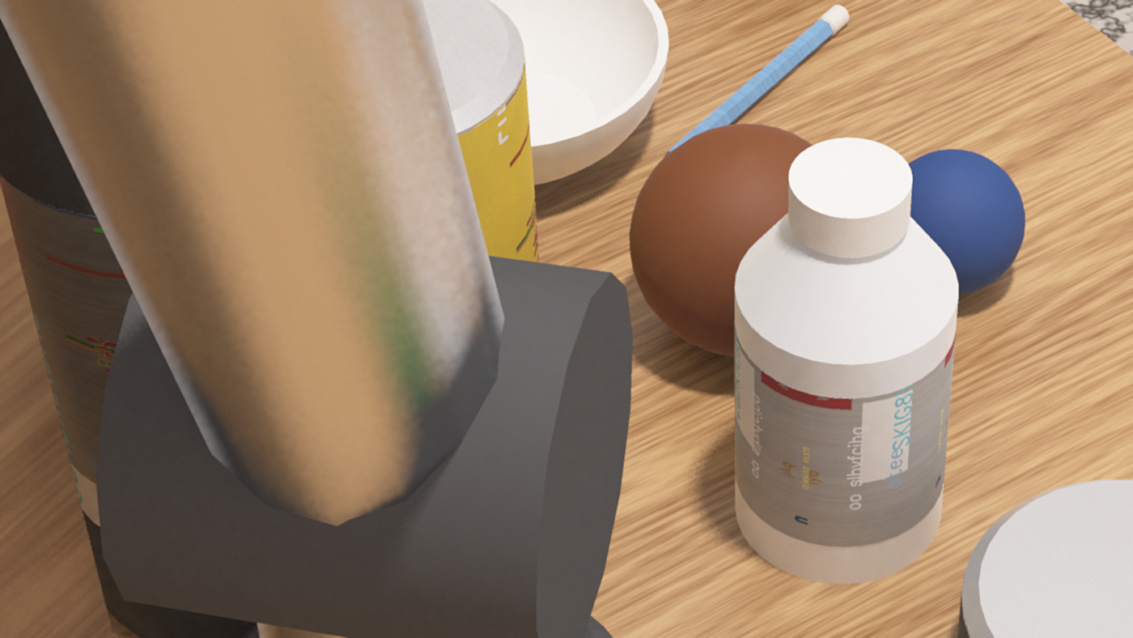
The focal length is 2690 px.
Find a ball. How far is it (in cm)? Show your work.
Pixel: (968, 214)
Edges: (931, 151), (1006, 270)
Size in the image = sqrt((1006 - 931)^2 + (270 - 151)^2) = 141 px
True size: about 4.1 cm
Depth = focal length * true size / size in the image = 2690 * 4.1 / 141 = 78.2 cm
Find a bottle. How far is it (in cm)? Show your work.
Pixel: (843, 372)
Edges: (735, 361), (952, 361)
Size in the image = 952 - 735 = 217 px
True size: about 5.5 cm
Depth = focal length * true size / size in the image = 2690 * 5.5 / 217 = 68.2 cm
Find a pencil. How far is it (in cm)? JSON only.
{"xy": [773, 72], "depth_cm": 86.9}
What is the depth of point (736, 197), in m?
0.740
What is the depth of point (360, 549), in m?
0.541
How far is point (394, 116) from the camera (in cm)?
44.6
